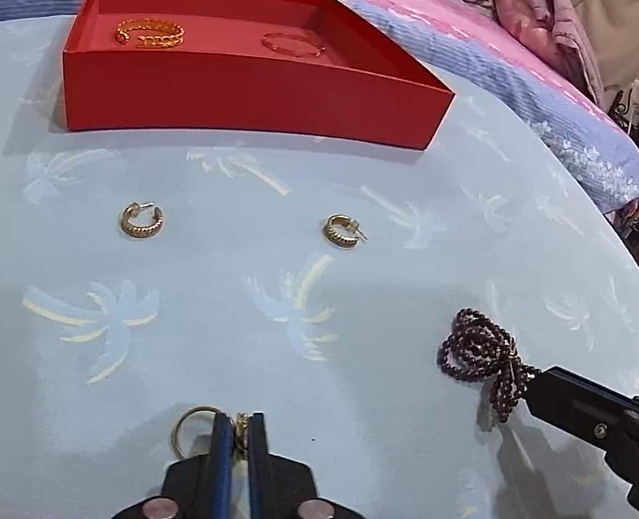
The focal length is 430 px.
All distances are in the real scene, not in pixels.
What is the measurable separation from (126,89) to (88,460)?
0.179 m

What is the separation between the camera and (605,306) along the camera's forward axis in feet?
0.873

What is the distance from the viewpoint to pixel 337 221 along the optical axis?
0.695ft

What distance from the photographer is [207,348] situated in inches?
5.70

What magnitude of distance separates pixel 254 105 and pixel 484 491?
22.1 cm

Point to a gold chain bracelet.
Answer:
(151, 34)

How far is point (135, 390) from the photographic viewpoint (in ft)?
0.411

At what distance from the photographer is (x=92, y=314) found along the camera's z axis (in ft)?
0.449

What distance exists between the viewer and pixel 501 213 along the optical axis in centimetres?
28.4

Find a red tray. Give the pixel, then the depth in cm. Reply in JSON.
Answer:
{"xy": [253, 100], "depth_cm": 23.0}

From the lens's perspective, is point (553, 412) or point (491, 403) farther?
point (491, 403)

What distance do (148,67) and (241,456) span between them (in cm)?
18.5

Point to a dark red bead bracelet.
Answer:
(484,349)

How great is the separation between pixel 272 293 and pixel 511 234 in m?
0.182

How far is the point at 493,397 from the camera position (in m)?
0.167

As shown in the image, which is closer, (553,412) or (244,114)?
(553,412)

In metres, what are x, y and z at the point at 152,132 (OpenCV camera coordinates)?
(-0.089, -0.073, 0.219)

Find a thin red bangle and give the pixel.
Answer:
(293, 45)

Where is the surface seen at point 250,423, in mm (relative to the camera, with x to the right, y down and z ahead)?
(-18, 45, 110)

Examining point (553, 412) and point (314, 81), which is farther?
point (314, 81)

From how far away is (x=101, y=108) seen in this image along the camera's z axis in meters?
0.199
